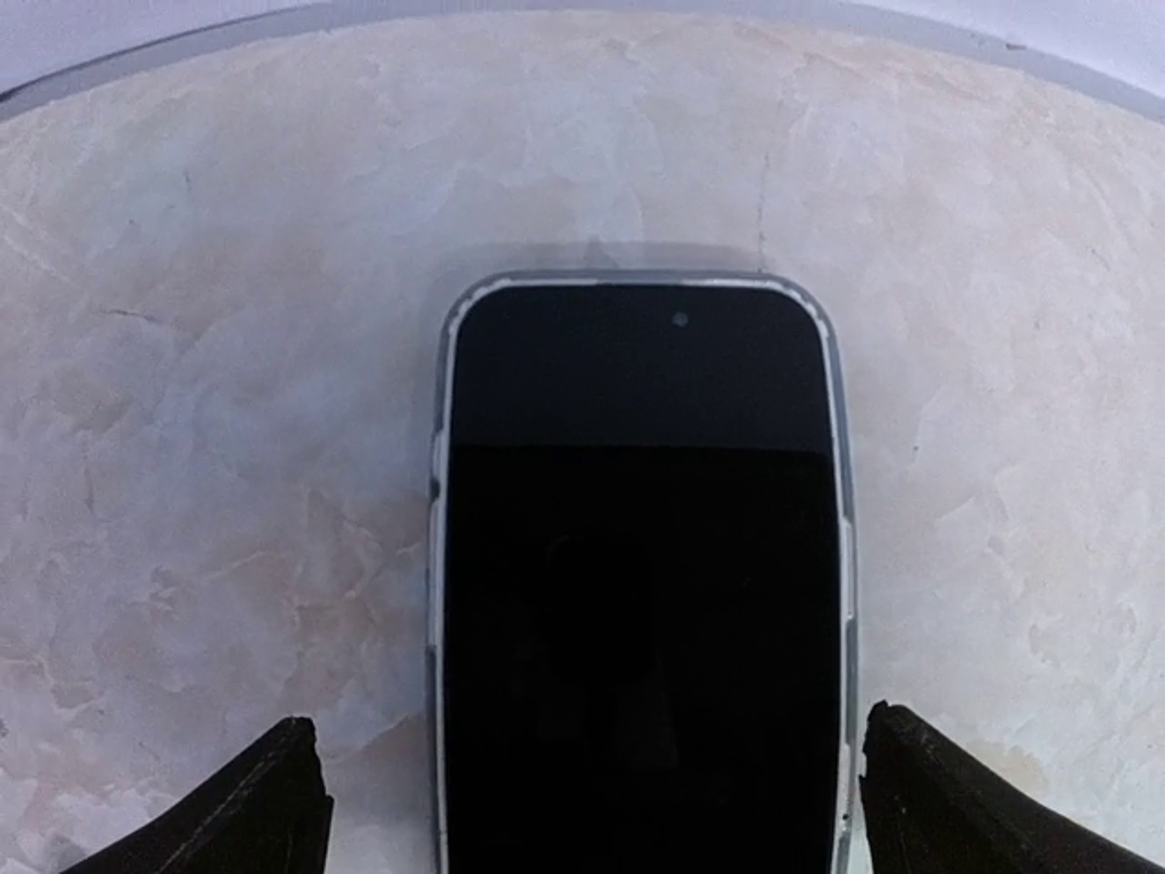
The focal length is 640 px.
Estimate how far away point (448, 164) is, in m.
0.14
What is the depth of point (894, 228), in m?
0.14
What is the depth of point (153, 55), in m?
0.17
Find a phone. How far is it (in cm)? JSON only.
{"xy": [645, 654], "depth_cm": 10.4}
